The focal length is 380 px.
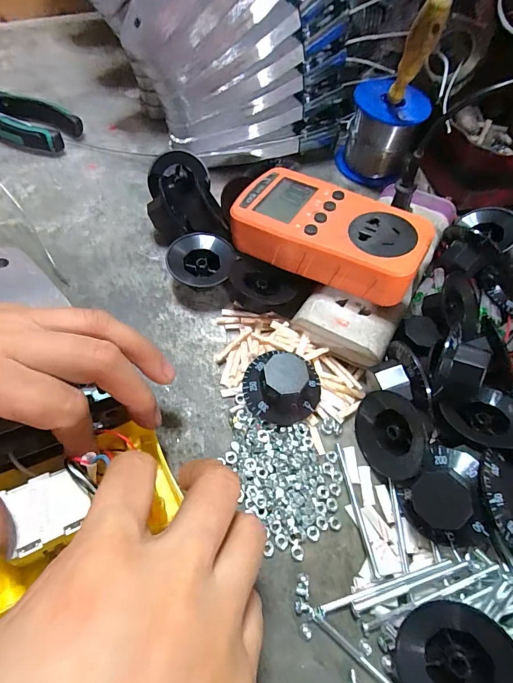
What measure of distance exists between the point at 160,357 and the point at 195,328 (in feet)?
0.24

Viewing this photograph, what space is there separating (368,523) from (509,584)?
67 millimetres

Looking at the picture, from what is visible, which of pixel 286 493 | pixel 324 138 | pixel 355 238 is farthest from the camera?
pixel 324 138

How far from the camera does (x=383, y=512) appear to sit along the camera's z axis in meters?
0.21

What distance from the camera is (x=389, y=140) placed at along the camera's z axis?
33.2 cm

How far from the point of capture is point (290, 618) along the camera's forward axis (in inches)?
7.33

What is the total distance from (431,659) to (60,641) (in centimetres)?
16.0

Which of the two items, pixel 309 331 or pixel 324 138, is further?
pixel 324 138

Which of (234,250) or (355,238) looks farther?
(234,250)

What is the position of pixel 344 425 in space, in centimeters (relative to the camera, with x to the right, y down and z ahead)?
(5.6, 5.3, 23.9)

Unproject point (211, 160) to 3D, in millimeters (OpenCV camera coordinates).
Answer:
(-41, -165, 344)

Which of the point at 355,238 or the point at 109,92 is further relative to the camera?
the point at 109,92

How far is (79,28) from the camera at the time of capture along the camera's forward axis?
448mm

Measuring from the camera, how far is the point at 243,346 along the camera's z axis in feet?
0.84

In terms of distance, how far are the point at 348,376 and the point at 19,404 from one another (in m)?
0.19

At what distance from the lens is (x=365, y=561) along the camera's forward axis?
201mm

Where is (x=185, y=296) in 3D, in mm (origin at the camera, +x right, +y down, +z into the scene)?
(-53, -33, 279)

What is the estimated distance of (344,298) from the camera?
256 millimetres

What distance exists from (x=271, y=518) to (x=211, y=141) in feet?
1.00

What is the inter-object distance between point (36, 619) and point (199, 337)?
0.18m

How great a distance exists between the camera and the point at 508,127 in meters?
0.36

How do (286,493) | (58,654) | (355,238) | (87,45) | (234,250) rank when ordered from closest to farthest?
(58,654) < (286,493) < (355,238) < (234,250) < (87,45)

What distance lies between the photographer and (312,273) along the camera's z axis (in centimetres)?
25.3
